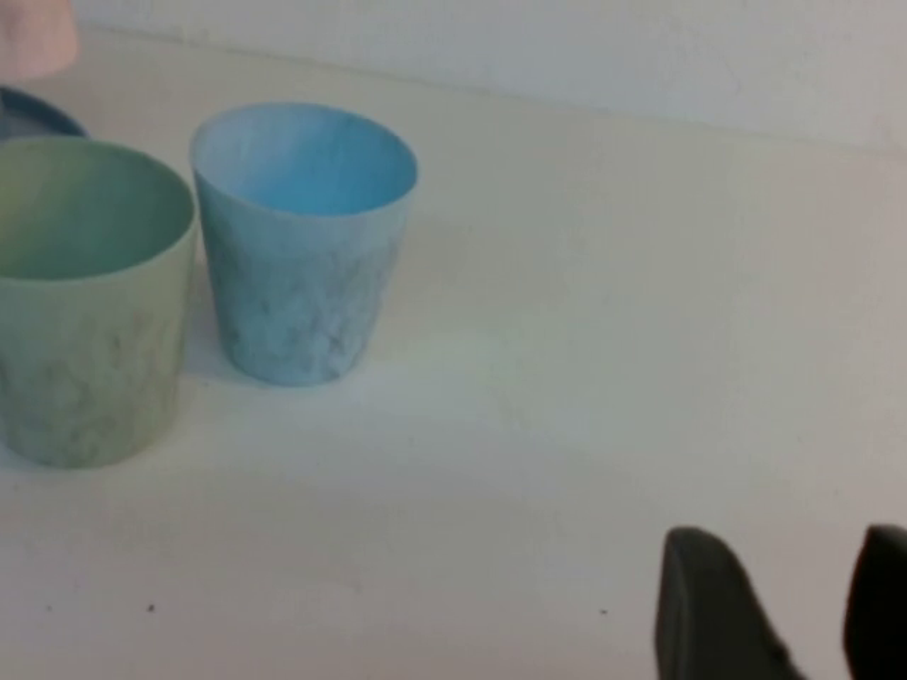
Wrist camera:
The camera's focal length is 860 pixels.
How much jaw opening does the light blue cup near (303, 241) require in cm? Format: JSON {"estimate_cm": 7.3}
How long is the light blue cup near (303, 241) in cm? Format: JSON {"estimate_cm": 10.9}
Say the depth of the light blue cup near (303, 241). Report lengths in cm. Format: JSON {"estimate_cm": 28.9}
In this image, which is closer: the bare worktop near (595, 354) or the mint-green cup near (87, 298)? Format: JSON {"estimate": "mint-green cup"}
